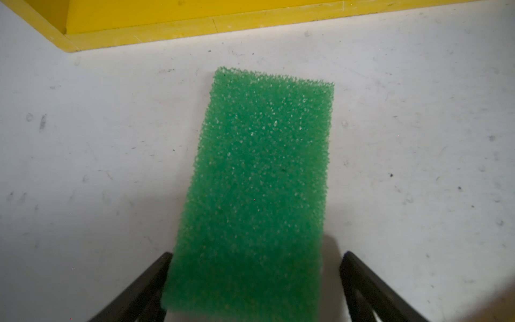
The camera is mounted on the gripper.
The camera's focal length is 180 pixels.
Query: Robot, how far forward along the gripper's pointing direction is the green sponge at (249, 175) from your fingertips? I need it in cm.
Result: 1.6 centimeters.
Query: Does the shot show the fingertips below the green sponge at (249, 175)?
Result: Yes.
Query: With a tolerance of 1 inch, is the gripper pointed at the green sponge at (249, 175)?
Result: No.
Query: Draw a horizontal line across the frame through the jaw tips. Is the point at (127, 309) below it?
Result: Yes.
